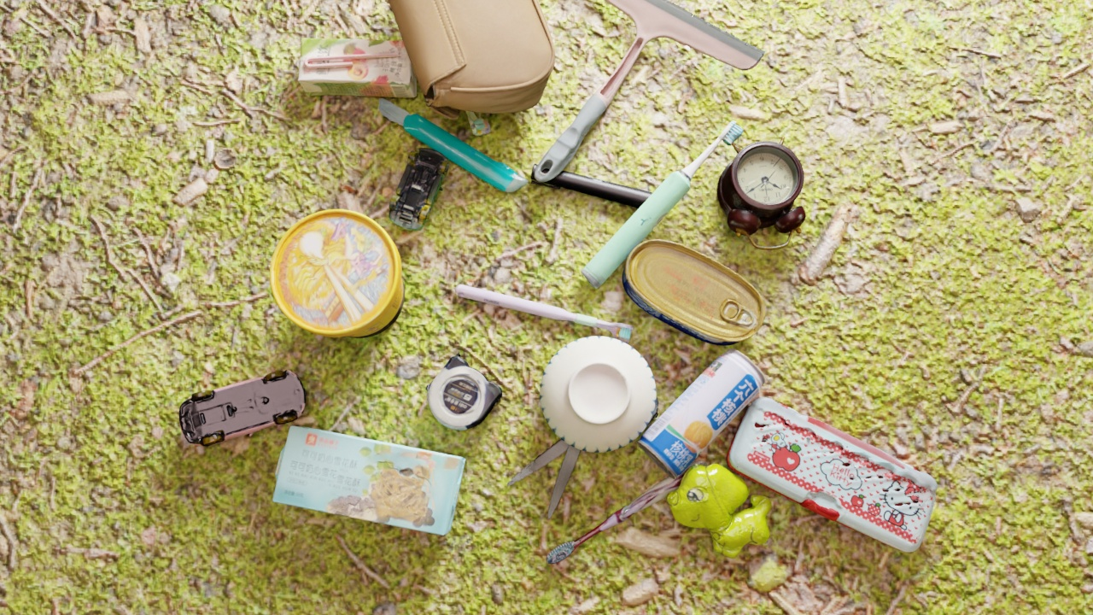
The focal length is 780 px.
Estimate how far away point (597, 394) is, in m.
0.727
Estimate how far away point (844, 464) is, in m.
0.749
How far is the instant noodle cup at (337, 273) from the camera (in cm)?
76.8
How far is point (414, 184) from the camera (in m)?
0.808
